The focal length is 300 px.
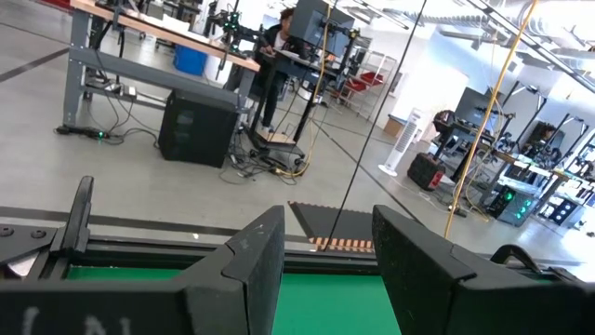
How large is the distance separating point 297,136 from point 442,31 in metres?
3.388

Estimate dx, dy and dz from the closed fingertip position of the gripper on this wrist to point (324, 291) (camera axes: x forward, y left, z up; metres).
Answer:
(0.222, -0.017, -0.114)

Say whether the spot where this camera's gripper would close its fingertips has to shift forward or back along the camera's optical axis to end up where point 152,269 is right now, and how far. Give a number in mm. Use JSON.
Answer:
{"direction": "forward", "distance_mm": 157}

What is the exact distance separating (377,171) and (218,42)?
2.543 metres

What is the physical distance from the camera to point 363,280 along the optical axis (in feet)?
1.231

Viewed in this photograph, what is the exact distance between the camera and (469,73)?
4.612 metres

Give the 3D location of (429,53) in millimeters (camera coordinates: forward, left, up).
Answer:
(4870, -2117, 1905)

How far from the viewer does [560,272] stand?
2.112 ft

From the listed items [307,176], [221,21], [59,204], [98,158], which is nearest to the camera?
[59,204]

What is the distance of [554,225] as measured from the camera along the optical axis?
489.0 centimetres

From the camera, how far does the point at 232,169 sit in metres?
2.411

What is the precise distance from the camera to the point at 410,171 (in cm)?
414.6

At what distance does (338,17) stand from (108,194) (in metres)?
2.256

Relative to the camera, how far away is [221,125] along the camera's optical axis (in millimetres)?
2220

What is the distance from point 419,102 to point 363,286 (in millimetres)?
5157

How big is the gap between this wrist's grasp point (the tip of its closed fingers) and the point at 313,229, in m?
1.990

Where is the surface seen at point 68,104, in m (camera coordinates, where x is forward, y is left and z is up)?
(2.033, 1.580, 0.450)

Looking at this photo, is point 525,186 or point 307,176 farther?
point 525,186

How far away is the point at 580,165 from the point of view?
4430mm

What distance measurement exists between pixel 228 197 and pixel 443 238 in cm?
201.8

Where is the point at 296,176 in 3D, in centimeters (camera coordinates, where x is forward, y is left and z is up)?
(274.0, 3.4, -5.1)

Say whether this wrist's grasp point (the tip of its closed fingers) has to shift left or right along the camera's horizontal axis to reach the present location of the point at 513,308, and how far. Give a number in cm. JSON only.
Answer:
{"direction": "right", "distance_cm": 2.2}

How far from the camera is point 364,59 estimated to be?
5.161 meters

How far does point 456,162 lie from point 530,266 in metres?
4.347

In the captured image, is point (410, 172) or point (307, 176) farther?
point (410, 172)

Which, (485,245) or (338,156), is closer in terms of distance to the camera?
(485,245)

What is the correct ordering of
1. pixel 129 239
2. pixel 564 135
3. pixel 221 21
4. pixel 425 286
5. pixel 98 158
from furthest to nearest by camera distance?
pixel 564 135 → pixel 221 21 → pixel 98 158 → pixel 129 239 → pixel 425 286
